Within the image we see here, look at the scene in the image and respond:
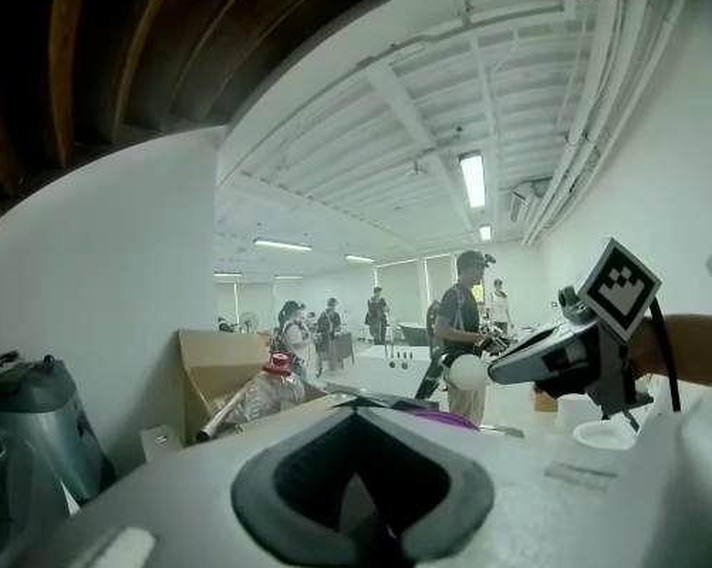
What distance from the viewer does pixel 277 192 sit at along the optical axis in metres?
2.345

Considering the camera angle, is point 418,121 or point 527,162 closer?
point 418,121

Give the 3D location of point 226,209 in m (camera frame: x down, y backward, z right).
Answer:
(-1.054, -2.624, -1.760)

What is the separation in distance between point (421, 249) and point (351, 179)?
241.8 centimetres

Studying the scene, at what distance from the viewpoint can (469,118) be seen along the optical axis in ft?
4.734

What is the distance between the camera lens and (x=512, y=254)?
3812mm

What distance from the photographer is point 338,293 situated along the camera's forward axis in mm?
4567

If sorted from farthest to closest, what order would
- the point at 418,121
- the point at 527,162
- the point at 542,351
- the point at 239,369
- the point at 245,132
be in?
the point at 527,162
the point at 418,121
the point at 245,132
the point at 239,369
the point at 542,351

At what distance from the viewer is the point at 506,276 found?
150.62 inches

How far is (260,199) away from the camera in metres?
2.210

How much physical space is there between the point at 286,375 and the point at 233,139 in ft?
5.078

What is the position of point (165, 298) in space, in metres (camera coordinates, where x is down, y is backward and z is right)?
(0.062, -0.930, -1.032)

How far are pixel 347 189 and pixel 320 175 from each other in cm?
45.6

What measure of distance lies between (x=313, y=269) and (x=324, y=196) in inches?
83.93

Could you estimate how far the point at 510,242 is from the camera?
386.2 cm

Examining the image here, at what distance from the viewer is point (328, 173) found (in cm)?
223.0

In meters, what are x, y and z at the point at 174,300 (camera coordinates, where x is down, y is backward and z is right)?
(0.073, -0.971, -1.008)

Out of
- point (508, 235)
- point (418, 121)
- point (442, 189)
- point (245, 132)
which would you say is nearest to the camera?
point (245, 132)

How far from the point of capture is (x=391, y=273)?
4.483 meters

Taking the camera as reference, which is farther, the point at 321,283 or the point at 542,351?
the point at 321,283

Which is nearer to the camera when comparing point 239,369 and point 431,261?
point 239,369

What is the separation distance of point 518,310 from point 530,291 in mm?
447

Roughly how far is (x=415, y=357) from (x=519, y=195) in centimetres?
265.6
